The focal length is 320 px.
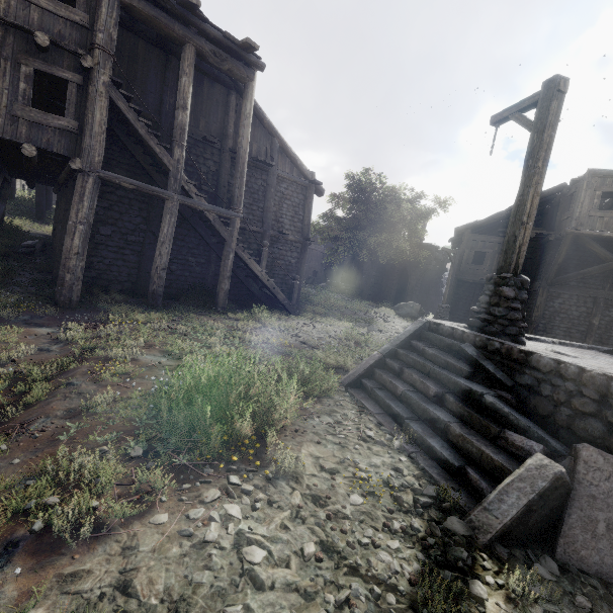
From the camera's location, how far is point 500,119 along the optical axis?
6.83 m

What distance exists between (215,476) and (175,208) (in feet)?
32.0

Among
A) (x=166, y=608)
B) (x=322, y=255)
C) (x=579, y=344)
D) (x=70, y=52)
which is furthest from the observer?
(x=322, y=255)

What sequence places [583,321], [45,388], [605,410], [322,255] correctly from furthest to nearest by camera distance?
1. [322,255]
2. [583,321]
3. [45,388]
4. [605,410]

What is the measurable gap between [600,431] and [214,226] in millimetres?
11469

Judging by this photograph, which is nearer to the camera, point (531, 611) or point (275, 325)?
point (531, 611)

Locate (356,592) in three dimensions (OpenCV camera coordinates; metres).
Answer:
(0.35, 1.98, 2.25)

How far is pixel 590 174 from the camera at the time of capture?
51.2ft

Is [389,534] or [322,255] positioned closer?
[389,534]

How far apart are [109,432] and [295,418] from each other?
228 cm

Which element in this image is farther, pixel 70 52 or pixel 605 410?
pixel 70 52

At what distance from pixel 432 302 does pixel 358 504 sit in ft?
106

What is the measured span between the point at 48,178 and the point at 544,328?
2504 centimetres

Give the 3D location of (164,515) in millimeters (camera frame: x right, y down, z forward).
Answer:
(-1136, 1673, 2615)

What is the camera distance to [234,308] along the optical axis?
13.8 metres

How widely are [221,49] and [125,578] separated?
14917 mm

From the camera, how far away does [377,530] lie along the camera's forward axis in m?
2.85

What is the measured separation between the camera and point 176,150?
34.8ft

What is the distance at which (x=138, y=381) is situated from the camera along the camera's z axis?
5004 mm

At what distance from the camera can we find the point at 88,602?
6.29 feet

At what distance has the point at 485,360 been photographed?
5.11 meters

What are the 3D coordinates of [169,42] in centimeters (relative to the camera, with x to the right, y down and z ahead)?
(-497, -959, 1181)

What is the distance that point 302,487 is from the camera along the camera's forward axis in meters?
3.26
